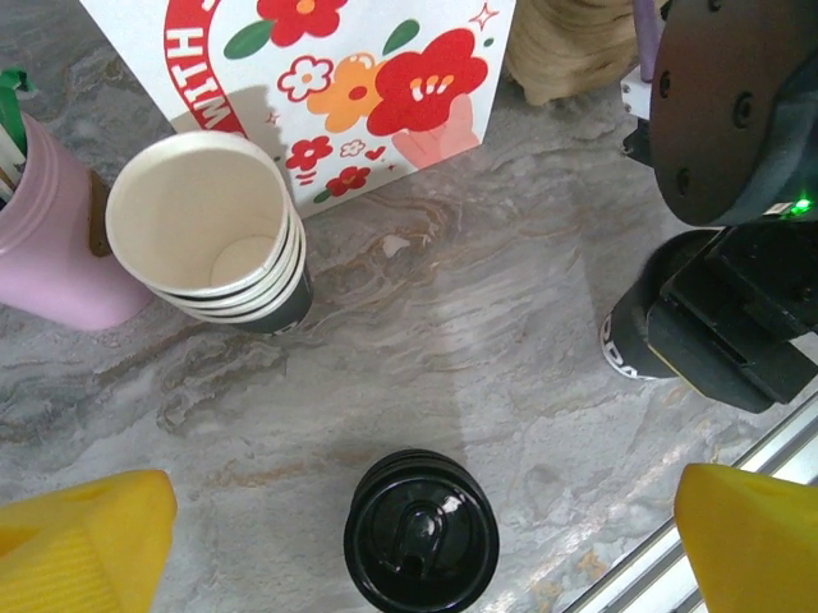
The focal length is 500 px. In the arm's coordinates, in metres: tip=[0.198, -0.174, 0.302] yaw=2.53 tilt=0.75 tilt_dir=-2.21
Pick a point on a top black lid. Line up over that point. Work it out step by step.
Top black lid: at (422, 539)
Going straight down, the gripper lands at: (412, 472)
Gap right in the picture ≈ 0.006 m
Gap up in the picture ≈ -0.040 m
Picture right, in the arm's axes = (cos(yaw), sin(yaw)) = (cos(2.53), sin(2.53)) = (-0.819, 0.574)
Picture up, in the arm's axes = (-sin(yaw), cos(yaw)) = (-0.574, -0.819)
Move = gap right * picture right + gap up * picture up = 0.006 * (-0.819, 0.574) + (-0.040) * (-0.574, -0.819) = (0.018, 0.036) m
Target = tip + move = (0.198, -0.174) + (0.018, 0.036) = (0.216, -0.138) m
Distance to move = sqrt(0.018^2 + 0.036^2) = 0.040 m
Already lined up (within 0.02 m)? 0.040 >= 0.02, so no
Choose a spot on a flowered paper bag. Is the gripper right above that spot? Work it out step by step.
Flowered paper bag: at (359, 92)
Going straight down, the gripper lands at: (412, 472)
Gap right in the picture ≈ -0.036 m
Gap up in the picture ≈ 0.227 m
Picture right, in the arm's axes = (cos(yaw), sin(yaw)) = (cos(2.53), sin(2.53)) = (-0.819, 0.574)
Picture up, in the arm's axes = (-sin(yaw), cos(yaw)) = (-0.574, -0.819)
Move = gap right * picture right + gap up * picture up = -0.036 * (-0.819, 0.574) + 0.227 * (-0.574, -0.819) = (-0.101, -0.207) m
Target = tip + move = (0.198, -0.174) + (-0.101, -0.207) = (0.097, -0.381) m
Distance to move = sqrt((-0.101)^2 + (-0.207)^2) = 0.230 m
Lined up (within 0.02 m)? 0.230 >= 0.02, so no
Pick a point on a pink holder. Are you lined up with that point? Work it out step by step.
Pink holder: at (53, 277)
Going straight down, the gripper lands at: (412, 472)
Gap right in the picture ≈ -0.219 m
Gap up in the picture ≈ 0.110 m
Picture right, in the arm's axes = (cos(yaw), sin(yaw)) = (cos(2.53), sin(2.53)) = (-0.819, 0.574)
Picture up, in the arm's axes = (-sin(yaw), cos(yaw)) = (-0.574, -0.819)
Move = gap right * picture right + gap up * picture up = -0.219 * (-0.819, 0.574) + 0.110 * (-0.574, -0.819) = (0.116, -0.216) m
Target = tip + move = (0.198, -0.174) + (0.116, -0.216) = (0.314, -0.390) m
Distance to move = sqrt(0.116^2 + (-0.216)^2) = 0.245 m
Lined up (within 0.02 m)? 0.245 >= 0.02, so no
